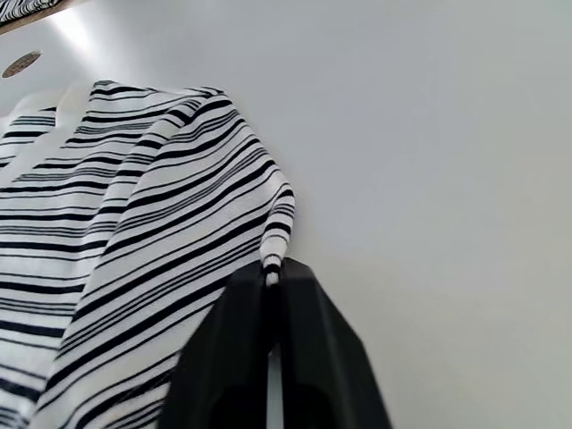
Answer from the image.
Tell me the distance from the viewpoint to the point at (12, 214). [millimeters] 148 millimeters
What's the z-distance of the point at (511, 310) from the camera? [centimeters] 9.0 centimeters
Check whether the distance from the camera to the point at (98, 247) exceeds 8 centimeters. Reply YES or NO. YES
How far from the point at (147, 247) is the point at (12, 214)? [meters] 0.096 meters
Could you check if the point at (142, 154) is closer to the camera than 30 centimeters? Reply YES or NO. YES
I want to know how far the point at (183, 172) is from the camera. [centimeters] 14.3 centimeters
